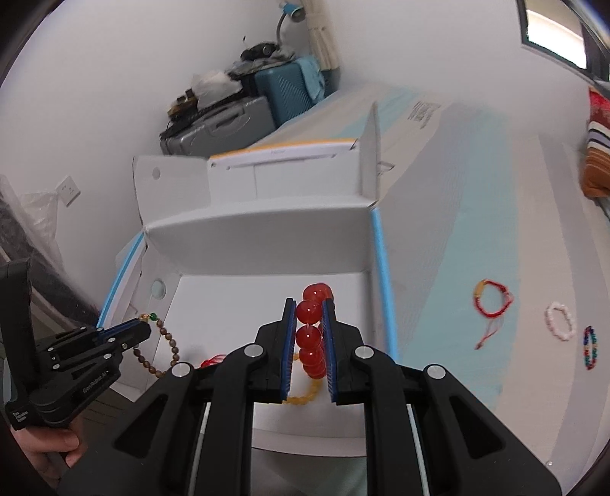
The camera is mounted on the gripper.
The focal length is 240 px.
true distance the striped bed cover seen at (458, 229) to pixel (243, 166) = 45.0 centimetres
measured depth of pixel (477, 119) = 67.2 centimetres
farther of the box seen at (267, 225) and the striped bed cover seen at (458, 229) = the striped bed cover
